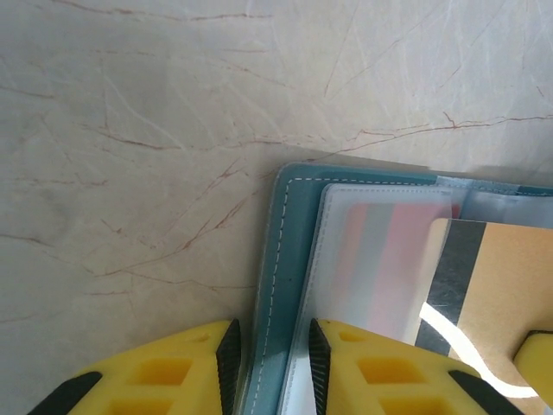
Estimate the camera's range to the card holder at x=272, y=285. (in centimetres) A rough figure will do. Roughly 9 cm.
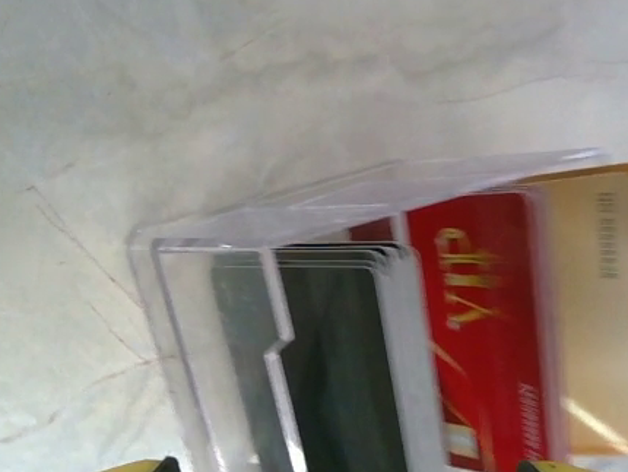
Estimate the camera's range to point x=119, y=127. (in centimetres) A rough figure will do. Roughly 15 cm.
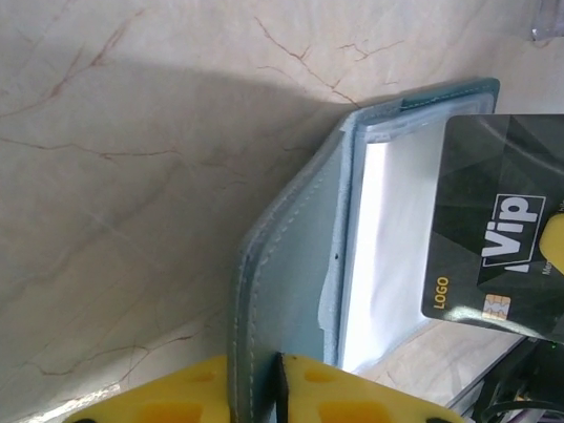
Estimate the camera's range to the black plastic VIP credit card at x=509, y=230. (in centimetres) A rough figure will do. Roughly 15 cm.
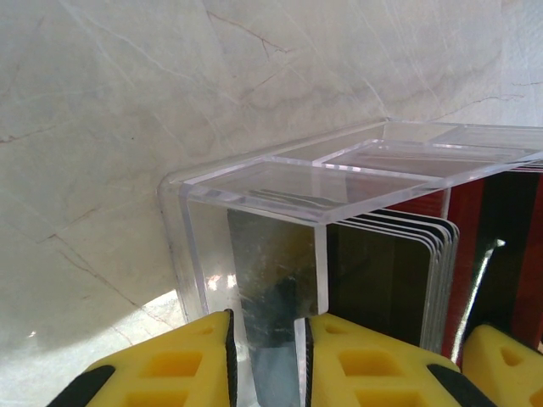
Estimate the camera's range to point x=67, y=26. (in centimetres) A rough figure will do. Roughly 7 cm.
